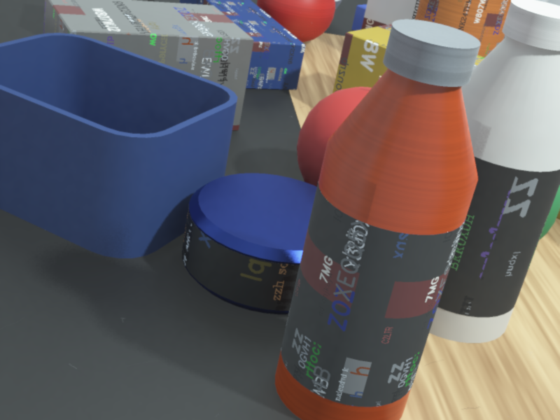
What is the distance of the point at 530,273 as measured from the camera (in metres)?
0.469

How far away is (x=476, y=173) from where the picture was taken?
0.967 ft

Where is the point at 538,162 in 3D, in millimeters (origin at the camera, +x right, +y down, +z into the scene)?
(109, -20, 354)

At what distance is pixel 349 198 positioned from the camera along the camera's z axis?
286mm

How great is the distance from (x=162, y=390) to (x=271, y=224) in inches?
3.90

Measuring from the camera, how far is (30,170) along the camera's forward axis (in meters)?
0.410

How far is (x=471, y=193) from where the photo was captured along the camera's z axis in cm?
29.1

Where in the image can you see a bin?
(96,162)

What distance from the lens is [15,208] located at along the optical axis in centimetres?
42.4

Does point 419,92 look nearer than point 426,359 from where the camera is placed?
Yes

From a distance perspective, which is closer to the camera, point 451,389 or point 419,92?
point 419,92

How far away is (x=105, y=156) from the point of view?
0.385 meters

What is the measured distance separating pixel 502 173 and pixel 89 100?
0.854 ft

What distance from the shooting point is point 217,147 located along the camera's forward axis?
17.29 inches

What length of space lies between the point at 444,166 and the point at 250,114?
13.53 inches

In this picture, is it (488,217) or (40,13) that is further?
(40,13)

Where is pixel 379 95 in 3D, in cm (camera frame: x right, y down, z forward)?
(3.3, -3.9, 28.3)

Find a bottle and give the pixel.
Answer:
(507, 173)

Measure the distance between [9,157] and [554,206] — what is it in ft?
0.934
